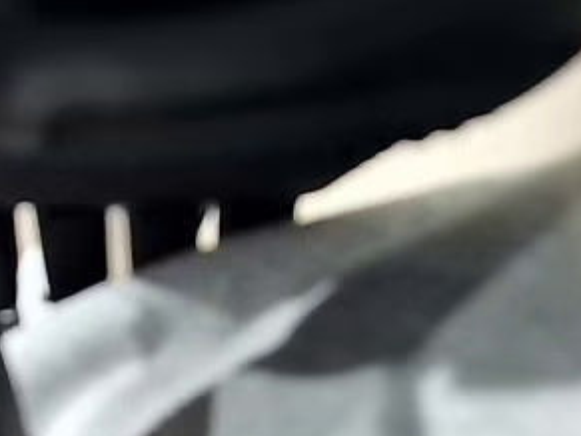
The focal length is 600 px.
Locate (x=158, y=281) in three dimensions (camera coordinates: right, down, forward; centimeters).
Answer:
(-2.3, 1.1, 10.3)

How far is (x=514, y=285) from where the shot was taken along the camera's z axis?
0.09 m

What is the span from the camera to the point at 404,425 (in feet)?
0.28

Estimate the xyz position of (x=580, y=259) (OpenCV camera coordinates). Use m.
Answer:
(0.039, 0.007, 0.096)

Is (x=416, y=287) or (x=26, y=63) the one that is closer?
(x=26, y=63)

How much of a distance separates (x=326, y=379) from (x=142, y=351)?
32mm

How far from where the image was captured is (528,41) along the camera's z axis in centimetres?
6.5

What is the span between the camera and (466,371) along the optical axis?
0.09 meters

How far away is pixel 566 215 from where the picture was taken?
0.10 meters

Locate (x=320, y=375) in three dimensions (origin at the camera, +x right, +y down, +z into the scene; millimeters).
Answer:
(5, 23, 89)

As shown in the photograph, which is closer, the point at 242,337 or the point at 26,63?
the point at 26,63

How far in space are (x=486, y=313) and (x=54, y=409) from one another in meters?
0.07

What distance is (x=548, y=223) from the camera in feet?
0.33

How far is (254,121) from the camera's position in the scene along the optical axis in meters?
0.06

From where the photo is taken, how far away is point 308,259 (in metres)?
0.10

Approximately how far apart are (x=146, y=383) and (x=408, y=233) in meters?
0.05

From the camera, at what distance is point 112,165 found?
0.07 metres

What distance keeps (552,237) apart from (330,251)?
3.1 centimetres

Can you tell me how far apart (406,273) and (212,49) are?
0.05 meters

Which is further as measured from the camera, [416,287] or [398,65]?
[416,287]

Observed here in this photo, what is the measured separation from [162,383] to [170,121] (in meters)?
0.05
